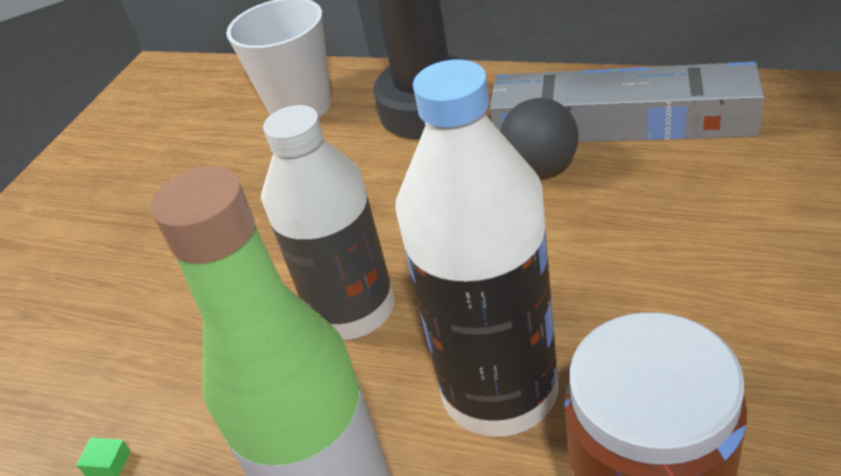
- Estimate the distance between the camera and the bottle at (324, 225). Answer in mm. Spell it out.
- Four hundred fifty-nine millimetres.
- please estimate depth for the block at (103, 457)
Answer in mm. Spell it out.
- Four hundred seventy-two millimetres.
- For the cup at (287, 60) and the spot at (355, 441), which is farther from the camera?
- The cup at (287, 60).
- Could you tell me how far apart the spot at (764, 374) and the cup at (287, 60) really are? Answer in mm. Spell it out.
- Four hundred twenty-two millimetres.
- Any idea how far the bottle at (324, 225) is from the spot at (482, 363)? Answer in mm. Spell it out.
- One hundred twenty millimetres.
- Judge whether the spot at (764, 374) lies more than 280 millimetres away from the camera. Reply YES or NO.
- YES.
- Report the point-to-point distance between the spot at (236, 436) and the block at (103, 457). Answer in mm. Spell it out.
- One hundred ninety-five millimetres.
